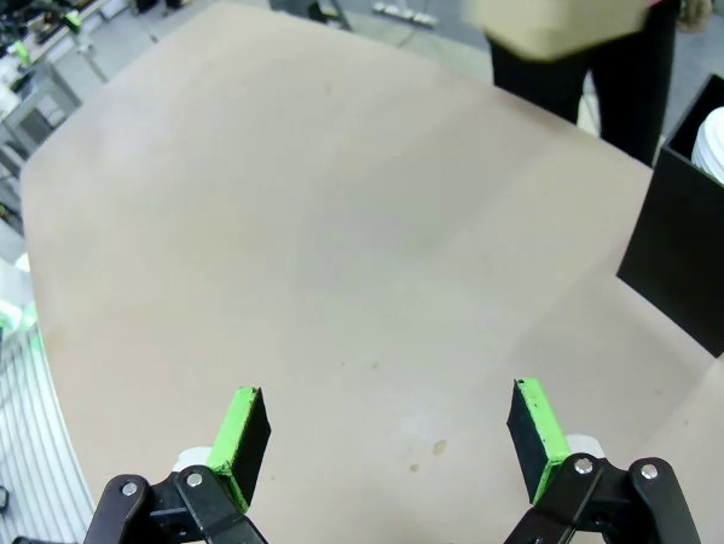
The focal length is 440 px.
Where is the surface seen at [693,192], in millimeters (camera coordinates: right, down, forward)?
(184, -45, 193)

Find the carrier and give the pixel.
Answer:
(556,11)

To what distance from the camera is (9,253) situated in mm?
1821

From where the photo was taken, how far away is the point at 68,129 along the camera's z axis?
74.7cm

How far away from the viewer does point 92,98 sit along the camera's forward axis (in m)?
0.791

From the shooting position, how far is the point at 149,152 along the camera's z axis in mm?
578

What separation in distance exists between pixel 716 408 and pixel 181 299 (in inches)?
18.94

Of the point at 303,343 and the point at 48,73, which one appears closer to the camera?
the point at 303,343

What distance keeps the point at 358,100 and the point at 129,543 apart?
503 mm

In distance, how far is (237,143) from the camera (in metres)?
0.520

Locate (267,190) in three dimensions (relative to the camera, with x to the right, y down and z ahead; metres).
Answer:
(-0.101, -0.088, 0.460)

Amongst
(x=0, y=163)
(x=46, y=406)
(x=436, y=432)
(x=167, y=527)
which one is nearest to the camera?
(x=167, y=527)

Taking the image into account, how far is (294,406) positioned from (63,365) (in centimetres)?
31.0

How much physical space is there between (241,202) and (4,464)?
0.672 metres

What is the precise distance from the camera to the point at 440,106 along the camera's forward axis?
17.97 inches

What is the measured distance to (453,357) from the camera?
317 mm

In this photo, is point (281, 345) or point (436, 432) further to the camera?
point (281, 345)

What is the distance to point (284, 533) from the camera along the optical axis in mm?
279
